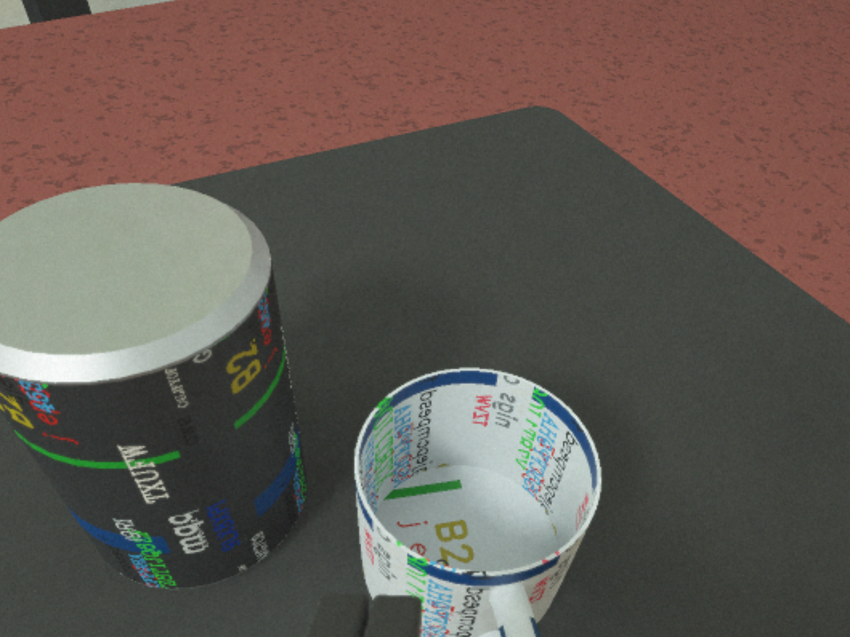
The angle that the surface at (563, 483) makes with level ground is 89 degrees.
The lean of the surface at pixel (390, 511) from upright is 90 degrees.
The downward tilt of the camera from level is 43 degrees.
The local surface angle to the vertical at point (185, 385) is 0 degrees.
